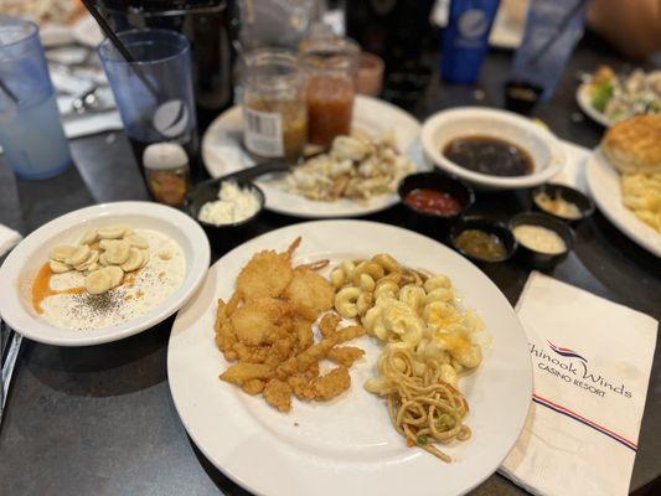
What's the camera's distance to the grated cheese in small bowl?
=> Seen from the camera, the grated cheese in small bowl lies at a depth of 583 millimeters.
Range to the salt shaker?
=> Judging by eye, the salt shaker is 584 millimeters from the camera.
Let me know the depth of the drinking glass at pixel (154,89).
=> Along the camera's viewing axis, the drinking glass at pixel (154,89) is 595 millimeters out.
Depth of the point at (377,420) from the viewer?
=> The depth at the point at (377,420) is 454 millimeters.
